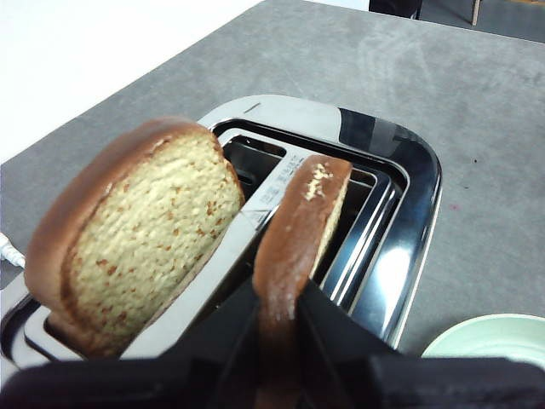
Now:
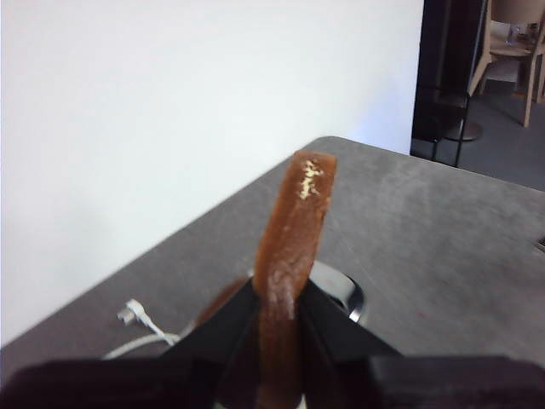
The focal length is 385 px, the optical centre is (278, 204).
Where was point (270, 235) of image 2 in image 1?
moved
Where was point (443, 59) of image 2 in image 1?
out of view
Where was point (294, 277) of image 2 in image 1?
moved
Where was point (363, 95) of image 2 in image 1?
out of view
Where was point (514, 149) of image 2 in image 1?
hidden
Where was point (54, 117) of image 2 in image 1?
out of view
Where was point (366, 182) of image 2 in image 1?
[339, 47]
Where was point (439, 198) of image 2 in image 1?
[439, 60]
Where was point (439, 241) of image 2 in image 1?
[453, 111]
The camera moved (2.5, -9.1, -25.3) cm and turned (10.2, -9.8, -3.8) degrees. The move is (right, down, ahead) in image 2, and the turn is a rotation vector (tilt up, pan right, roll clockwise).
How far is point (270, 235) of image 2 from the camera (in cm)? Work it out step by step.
Match in image 1: it moved, so can't triangulate
Depth by eye ≈ 11.1 cm
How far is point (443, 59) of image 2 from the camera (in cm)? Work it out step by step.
Match in image 1: out of view, so can't triangulate
Depth by eye ≈ 246.2 cm
